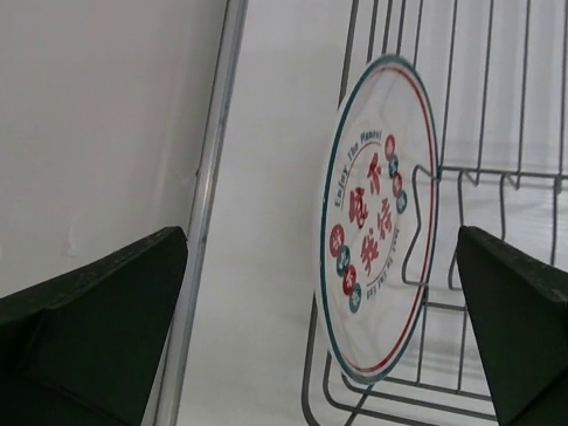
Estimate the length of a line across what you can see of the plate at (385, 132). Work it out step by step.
Real size ≈ 18.2 cm
Edge pixels: (360, 381), (391, 55)
Apparent size = sqrt((391 - 360)^2 + (381 - 55)^2) = 327 px
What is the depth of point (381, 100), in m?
0.267
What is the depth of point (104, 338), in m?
0.097
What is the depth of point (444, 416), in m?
0.356
